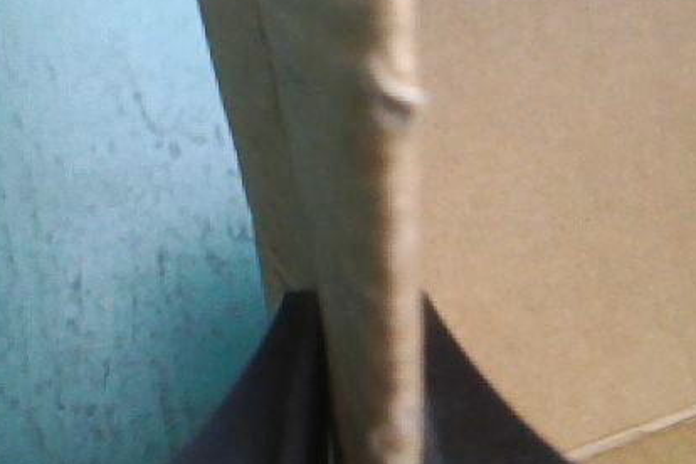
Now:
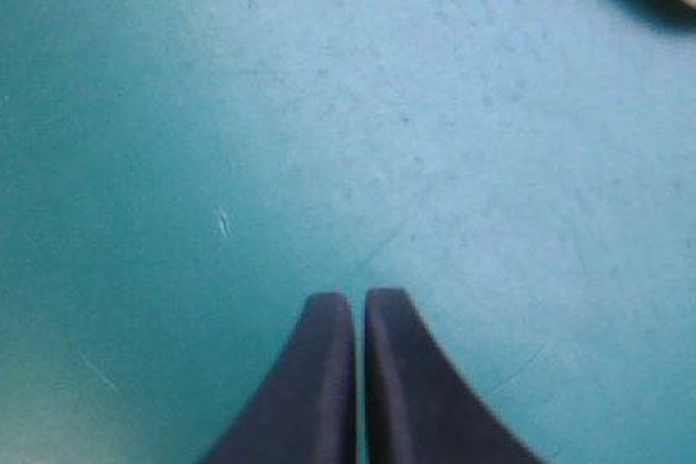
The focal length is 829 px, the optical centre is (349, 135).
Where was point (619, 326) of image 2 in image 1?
out of view
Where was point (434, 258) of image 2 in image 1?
out of view
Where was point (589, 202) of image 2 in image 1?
out of view
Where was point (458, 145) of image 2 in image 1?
out of view
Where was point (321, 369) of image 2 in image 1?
on the gripper
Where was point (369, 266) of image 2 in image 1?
out of view
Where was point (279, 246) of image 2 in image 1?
out of view
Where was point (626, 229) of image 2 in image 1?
out of view
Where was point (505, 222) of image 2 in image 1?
out of view
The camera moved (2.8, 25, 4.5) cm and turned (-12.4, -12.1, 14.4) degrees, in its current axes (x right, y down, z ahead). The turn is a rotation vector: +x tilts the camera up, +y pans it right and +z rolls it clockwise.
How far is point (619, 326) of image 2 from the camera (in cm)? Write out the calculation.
Match in image 1: out of view, so can't triangulate
Depth by eye: about 24.2 cm
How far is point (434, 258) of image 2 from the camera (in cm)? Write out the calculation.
Match in image 1: out of view, so can't triangulate
Depth by eye: about 24.7 cm
